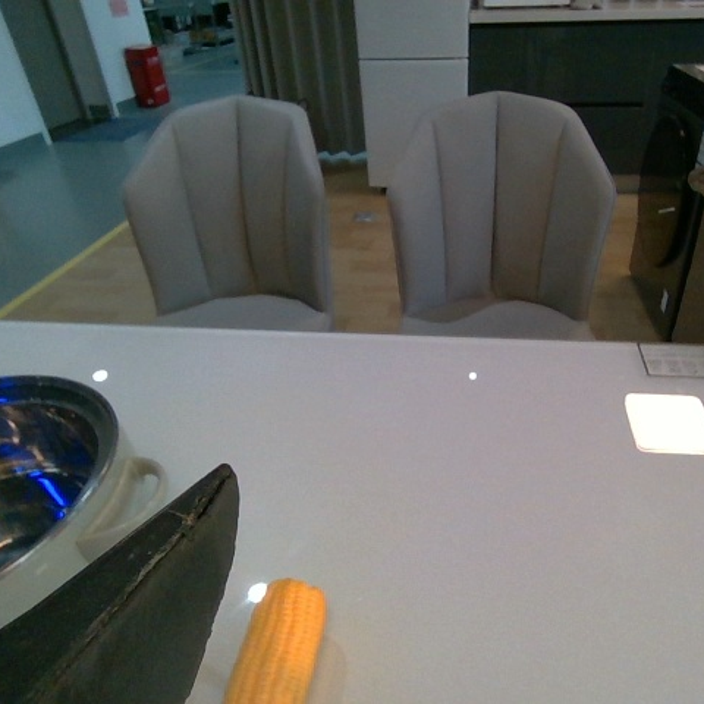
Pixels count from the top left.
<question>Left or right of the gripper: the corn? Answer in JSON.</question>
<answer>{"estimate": "left"}</answer>
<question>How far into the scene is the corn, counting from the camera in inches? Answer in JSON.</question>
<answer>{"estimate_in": 14.2}</answer>
